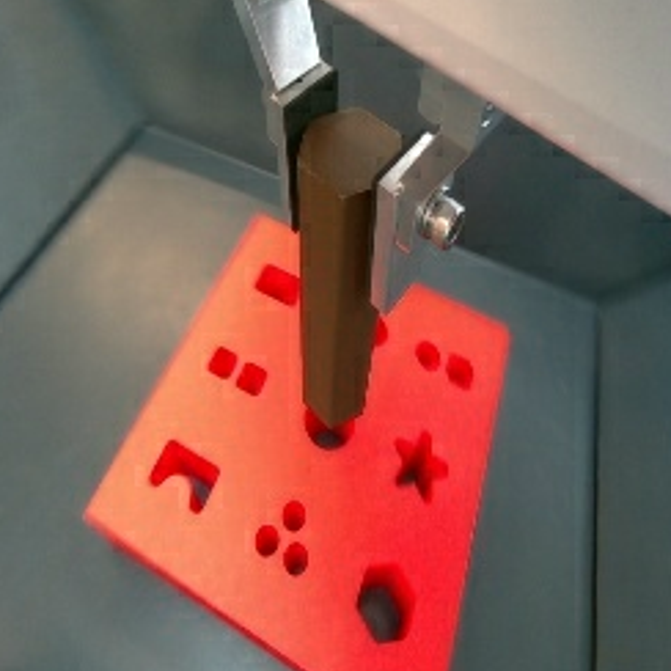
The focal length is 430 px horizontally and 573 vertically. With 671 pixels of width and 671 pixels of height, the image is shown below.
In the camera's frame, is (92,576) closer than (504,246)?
Yes

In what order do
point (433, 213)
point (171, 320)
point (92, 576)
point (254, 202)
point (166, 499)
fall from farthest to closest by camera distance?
point (254, 202), point (171, 320), point (92, 576), point (166, 499), point (433, 213)

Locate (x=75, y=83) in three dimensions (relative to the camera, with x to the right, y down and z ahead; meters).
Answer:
(-0.285, -0.208, 0.459)

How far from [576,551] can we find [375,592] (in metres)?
0.156

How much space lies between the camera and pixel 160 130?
20.21 inches

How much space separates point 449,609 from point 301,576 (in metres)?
0.090

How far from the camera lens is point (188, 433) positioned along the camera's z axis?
29.4 centimetres

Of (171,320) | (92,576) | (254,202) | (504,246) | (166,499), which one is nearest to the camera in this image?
(166,499)

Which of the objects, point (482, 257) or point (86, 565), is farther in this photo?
point (482, 257)

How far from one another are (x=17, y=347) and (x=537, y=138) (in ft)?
1.543

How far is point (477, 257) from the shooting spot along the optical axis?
44.9 centimetres

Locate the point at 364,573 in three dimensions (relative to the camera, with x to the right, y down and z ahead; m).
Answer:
(0.018, 0.110, 0.265)

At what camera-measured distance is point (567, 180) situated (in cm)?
37.0

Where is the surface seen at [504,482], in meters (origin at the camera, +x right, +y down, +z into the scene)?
(0.135, 0.088, 0.345)

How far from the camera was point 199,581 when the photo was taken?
0.253 m

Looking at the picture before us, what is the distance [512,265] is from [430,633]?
293 mm

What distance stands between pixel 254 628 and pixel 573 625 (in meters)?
0.222

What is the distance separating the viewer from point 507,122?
0.361m

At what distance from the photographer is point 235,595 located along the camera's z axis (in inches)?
9.88

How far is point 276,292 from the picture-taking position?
0.377 metres

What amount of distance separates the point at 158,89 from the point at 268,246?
0.238 m

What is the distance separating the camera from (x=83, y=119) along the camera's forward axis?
0.463m

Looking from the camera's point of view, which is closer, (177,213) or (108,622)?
(108,622)
